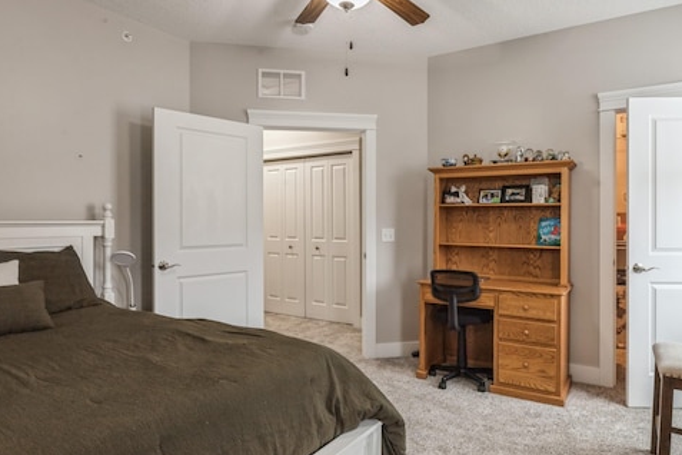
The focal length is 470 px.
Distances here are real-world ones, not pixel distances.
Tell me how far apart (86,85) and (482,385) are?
3408 millimetres

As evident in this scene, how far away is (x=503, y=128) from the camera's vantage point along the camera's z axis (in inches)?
150

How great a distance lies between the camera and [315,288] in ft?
19.3

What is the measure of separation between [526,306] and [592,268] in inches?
26.5

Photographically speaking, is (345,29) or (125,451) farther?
(345,29)

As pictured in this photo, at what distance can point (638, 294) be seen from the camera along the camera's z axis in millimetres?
3009

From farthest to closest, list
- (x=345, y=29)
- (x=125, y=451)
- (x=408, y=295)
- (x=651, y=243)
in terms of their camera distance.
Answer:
(x=408, y=295) > (x=345, y=29) > (x=651, y=243) > (x=125, y=451)

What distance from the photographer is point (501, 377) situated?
10.9 ft

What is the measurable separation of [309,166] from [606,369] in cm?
384

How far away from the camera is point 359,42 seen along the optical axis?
3.81m

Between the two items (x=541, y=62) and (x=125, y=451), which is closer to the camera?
(x=125, y=451)

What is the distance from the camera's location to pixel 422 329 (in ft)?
12.1

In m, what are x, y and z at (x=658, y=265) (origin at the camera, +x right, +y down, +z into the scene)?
(2.05, 0.24, 2.99)

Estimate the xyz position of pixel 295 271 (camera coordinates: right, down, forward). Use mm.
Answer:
(-577, 557, 6066)

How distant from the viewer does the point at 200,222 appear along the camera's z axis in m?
3.56

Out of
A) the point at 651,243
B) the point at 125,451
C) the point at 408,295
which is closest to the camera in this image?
the point at 125,451

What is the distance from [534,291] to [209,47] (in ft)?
10.3

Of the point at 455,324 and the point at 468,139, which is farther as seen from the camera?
the point at 468,139

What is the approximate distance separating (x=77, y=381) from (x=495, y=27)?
3469 millimetres

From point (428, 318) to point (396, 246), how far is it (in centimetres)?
74

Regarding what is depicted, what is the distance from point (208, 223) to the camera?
11.8 ft

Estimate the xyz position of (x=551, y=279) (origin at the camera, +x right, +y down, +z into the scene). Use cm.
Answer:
(162, 40, 358)

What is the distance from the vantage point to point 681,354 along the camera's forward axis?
2129 millimetres
